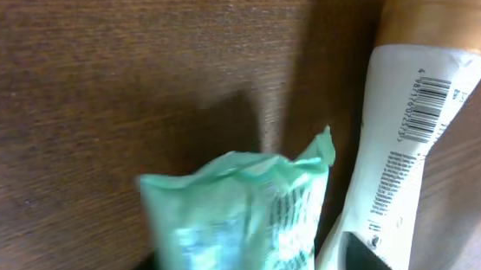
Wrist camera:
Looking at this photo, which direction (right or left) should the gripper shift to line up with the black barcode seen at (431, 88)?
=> right
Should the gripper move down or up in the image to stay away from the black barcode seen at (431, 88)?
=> down
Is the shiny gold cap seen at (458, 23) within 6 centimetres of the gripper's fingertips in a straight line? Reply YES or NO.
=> NO.
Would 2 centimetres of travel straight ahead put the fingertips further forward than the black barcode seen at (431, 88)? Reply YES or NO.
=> NO.
